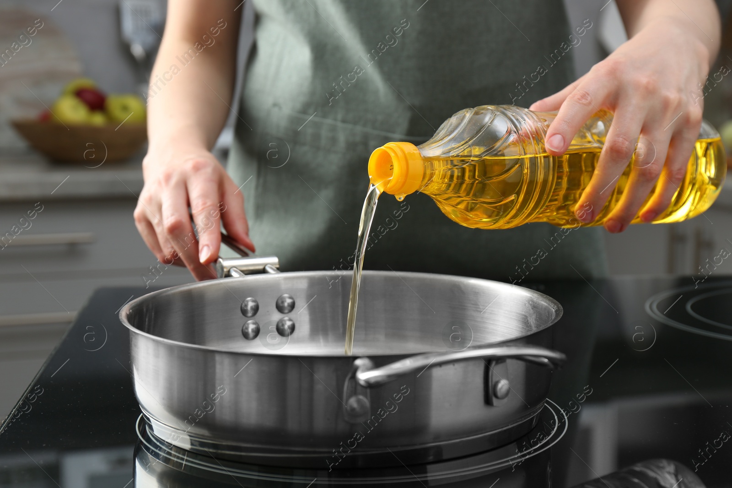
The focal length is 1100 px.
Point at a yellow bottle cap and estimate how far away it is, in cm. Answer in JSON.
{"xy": [396, 168], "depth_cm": 74.2}
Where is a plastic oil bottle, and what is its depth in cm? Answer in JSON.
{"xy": [523, 173], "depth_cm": 81.9}
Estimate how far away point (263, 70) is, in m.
1.176
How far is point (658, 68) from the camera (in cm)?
83.4
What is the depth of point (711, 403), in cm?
75.0
